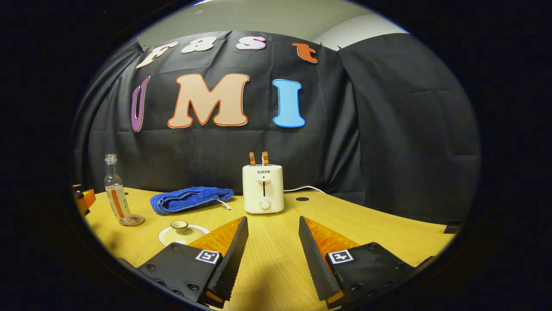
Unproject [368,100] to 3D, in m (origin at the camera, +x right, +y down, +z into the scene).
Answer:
(0.523, -0.376, 0.600)

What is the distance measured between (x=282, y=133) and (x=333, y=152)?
0.288 metres

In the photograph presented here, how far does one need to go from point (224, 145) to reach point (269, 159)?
22.3cm

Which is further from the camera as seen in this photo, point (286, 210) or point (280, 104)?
point (280, 104)

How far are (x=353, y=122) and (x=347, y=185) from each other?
398mm

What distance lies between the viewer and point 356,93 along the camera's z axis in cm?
67.4

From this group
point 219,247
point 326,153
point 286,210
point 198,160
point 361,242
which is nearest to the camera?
point 219,247

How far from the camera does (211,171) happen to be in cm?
59.1

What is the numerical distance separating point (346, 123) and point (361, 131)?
0.101 metres

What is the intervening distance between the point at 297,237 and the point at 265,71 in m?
0.832

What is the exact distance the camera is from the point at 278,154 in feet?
2.164

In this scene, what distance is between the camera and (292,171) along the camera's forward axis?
26.65 inches

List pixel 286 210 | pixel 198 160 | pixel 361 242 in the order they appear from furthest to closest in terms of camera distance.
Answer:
pixel 198 160
pixel 286 210
pixel 361 242

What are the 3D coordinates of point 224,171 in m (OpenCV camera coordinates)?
(-0.243, 0.065, 0.606)

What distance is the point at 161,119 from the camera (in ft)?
1.564

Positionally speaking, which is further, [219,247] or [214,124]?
[214,124]

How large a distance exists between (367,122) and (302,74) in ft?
1.635

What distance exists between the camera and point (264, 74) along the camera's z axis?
625 millimetres

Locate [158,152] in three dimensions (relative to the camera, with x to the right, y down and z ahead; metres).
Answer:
(-0.571, -0.033, 0.492)

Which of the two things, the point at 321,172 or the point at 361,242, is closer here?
the point at 361,242

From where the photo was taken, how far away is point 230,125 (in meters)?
0.591

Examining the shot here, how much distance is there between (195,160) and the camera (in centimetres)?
56.2

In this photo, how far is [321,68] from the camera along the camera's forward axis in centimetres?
72.4
